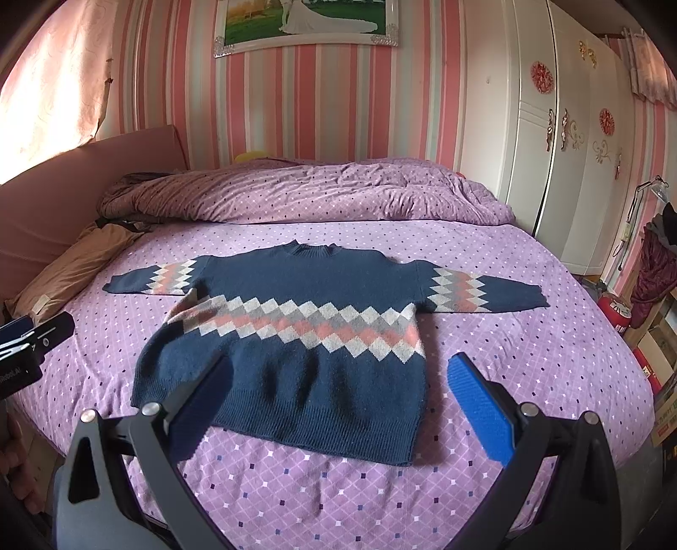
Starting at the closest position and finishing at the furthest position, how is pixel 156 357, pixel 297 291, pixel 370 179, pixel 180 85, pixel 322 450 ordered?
1. pixel 322 450
2. pixel 156 357
3. pixel 297 291
4. pixel 370 179
5. pixel 180 85

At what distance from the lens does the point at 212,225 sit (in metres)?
0.985

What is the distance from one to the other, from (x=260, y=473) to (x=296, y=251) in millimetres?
602

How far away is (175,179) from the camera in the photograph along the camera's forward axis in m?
1.018

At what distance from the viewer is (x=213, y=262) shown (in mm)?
718

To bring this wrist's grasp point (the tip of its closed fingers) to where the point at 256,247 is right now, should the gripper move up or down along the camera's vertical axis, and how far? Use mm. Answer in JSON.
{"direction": "up", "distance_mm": 136}

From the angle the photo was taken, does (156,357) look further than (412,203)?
No

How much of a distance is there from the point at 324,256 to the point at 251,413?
1.616 feet

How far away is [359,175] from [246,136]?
1130 mm

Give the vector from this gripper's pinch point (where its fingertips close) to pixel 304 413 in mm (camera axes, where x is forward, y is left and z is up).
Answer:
(213, 51, -162)

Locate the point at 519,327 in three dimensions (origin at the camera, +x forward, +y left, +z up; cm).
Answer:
(50.6, -42.9, -11.7)

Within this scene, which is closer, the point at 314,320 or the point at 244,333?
the point at 244,333

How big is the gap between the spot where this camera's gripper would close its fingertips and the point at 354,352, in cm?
33.7

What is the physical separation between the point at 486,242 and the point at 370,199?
486 millimetres

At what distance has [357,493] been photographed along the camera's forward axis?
0.843 ft

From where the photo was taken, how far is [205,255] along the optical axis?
2.471 feet

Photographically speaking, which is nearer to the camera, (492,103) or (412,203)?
(412,203)

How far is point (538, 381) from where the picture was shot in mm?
361

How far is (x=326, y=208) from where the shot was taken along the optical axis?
977mm

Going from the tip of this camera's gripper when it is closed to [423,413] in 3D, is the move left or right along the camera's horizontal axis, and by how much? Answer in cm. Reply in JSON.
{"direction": "right", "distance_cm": 12.3}

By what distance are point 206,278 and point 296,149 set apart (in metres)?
1.441

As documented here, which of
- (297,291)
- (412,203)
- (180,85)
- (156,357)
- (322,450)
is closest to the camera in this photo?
(322,450)

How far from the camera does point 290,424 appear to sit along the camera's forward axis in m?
0.329

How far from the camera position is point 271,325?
0.502 metres

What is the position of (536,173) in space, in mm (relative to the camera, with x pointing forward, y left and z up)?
(1153, -1199, 637)

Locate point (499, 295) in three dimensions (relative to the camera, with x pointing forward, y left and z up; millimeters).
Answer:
(608, -431, -46)

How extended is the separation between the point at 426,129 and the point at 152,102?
2.123 metres
